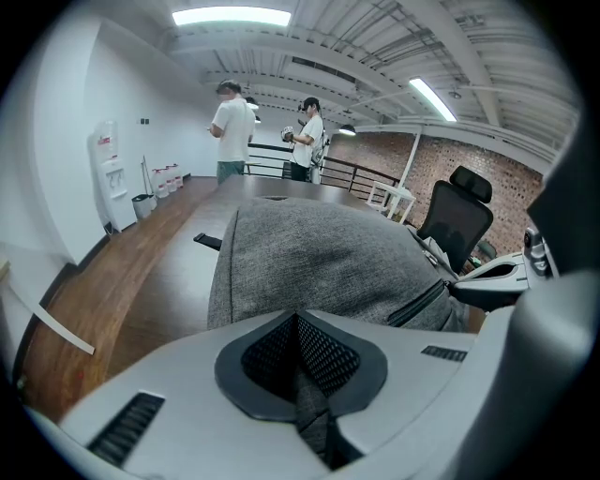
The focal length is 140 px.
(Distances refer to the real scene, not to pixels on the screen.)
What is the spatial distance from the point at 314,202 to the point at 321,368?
17.2 centimetres

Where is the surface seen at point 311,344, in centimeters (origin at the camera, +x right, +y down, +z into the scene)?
(0.9, 6.9, 7.9)

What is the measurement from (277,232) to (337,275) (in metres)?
0.07

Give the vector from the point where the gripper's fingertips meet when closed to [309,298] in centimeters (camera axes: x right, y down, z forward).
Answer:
(0.2, -0.4, 0.0)

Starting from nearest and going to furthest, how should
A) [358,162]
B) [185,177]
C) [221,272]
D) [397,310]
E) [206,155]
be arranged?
[397,310]
[221,272]
[185,177]
[206,155]
[358,162]

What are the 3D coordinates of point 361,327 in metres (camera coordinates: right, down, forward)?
(0.036, 0.051, 0.069)

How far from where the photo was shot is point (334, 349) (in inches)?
2.41

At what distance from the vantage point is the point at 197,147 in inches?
109.08

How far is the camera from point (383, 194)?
3.34 meters

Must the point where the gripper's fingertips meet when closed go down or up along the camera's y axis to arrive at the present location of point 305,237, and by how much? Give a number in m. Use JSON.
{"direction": "up", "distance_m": 0.054}

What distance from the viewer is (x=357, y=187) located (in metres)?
3.55

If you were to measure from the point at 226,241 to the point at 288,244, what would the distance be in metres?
0.07

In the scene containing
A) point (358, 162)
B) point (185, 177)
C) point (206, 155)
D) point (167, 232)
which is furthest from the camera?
point (358, 162)

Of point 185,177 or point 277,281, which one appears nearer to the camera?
point 277,281

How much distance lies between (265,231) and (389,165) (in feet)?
15.87

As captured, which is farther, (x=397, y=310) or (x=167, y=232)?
(x=167, y=232)

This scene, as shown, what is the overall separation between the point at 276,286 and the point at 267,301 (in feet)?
0.05

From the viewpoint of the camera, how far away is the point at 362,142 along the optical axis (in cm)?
425.6

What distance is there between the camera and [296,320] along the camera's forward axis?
96 millimetres

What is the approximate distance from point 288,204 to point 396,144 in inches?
194.61

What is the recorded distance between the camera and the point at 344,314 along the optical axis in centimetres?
10.7

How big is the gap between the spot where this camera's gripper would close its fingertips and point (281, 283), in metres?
0.03

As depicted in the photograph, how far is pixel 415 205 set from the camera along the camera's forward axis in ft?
9.59

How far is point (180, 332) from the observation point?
0.406 ft

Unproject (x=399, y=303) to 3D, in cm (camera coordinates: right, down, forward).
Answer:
(8.3, 5.3, 9.4)

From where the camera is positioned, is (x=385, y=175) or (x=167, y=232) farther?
(x=385, y=175)

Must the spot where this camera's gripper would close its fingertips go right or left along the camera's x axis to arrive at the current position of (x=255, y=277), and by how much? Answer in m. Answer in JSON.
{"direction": "left", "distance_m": 0.045}
